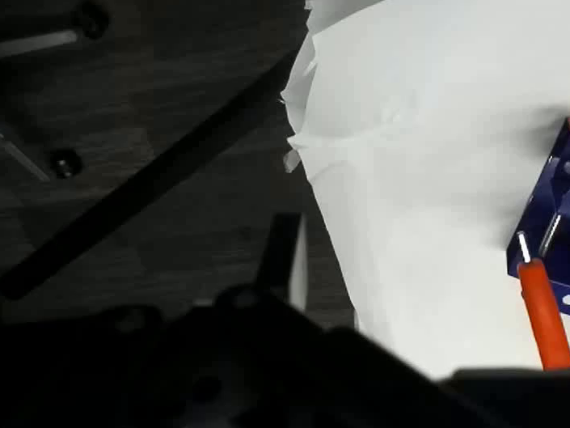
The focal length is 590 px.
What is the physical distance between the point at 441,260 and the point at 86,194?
1497mm

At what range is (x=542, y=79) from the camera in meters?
0.390

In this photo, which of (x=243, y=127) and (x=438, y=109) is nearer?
(x=438, y=109)

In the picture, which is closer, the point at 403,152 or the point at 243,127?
the point at 403,152

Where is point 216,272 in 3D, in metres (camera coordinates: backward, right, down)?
(-1.829, -0.200, 0.175)

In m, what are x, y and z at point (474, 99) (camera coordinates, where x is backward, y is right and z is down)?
(-0.410, 0.136, -0.082)

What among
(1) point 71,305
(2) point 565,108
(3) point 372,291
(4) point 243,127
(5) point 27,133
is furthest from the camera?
(1) point 71,305

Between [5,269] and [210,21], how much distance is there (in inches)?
45.39

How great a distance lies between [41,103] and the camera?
168.8 cm

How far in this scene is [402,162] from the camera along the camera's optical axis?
44.6cm

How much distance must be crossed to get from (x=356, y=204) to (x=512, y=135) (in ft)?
0.425

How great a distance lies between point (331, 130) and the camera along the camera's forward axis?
39.8 centimetres

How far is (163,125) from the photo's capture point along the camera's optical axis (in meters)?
1.609

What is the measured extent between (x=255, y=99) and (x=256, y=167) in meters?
0.227

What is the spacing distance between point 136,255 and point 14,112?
0.512m

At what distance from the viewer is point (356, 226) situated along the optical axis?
0.467m

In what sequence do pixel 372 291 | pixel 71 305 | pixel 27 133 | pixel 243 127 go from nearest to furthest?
pixel 372 291 < pixel 243 127 < pixel 27 133 < pixel 71 305

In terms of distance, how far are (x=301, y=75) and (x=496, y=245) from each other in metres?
0.214

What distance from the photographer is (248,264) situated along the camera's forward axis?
5.829ft

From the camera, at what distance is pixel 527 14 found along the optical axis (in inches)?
14.59

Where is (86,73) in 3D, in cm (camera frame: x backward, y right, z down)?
(-159.8, -49.6, -35.8)

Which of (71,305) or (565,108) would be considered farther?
(71,305)

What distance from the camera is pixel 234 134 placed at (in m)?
1.523
